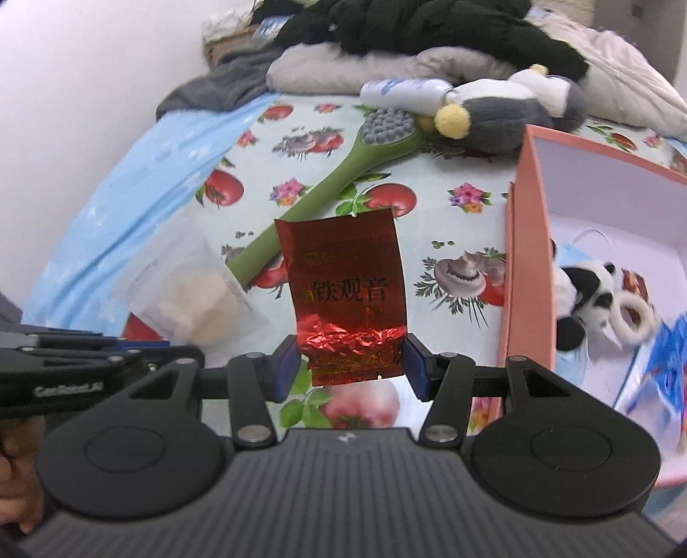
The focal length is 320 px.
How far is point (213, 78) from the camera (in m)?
0.766
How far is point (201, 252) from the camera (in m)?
0.198
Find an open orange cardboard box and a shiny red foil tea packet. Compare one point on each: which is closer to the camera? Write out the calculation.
Open orange cardboard box: at (526, 241), depth: about 24.9 cm
Shiny red foil tea packet: at (347, 296), depth: about 12.7 cm
Comparison: 12.7 < 24.9
Closer to the camera: shiny red foil tea packet
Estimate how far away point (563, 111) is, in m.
0.377
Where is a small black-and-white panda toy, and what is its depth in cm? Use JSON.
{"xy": [588, 288], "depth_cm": 21.7}
